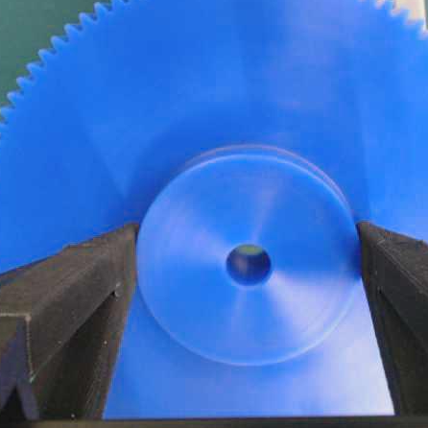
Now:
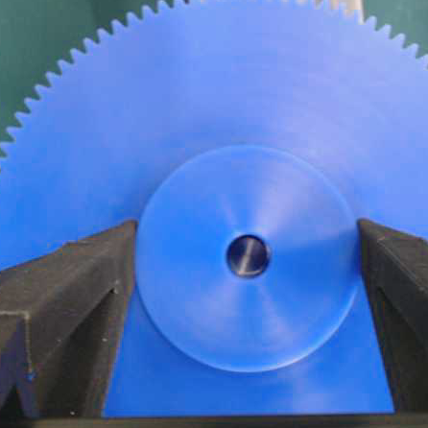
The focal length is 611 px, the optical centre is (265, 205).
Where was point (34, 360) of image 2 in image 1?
on the gripper
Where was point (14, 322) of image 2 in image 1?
on the gripper
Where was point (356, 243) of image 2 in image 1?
moved
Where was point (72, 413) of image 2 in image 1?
on the gripper
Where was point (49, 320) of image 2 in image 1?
on the gripper
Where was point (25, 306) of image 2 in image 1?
on the gripper
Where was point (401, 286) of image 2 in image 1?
on the gripper
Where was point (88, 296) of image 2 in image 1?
on the gripper
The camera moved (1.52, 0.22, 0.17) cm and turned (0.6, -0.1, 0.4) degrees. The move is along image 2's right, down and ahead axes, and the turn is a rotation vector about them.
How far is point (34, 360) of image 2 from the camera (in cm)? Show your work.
In image 1: it moves with the camera, so can't triangulate
Depth by eye ≈ 10.6 cm
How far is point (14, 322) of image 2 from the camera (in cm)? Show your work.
In image 1: it moves with the camera, so can't triangulate
Depth by eye ≈ 9.7 cm
